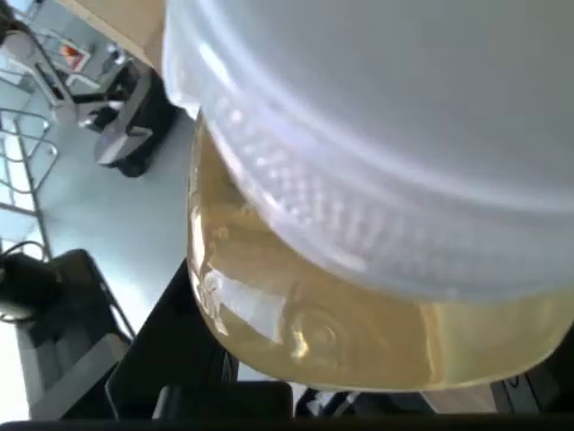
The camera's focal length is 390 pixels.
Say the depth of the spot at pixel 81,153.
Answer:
279 cm
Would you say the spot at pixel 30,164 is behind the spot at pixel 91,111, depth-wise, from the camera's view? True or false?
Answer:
true
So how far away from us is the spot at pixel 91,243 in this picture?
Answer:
228 cm
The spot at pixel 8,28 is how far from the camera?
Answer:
160 cm
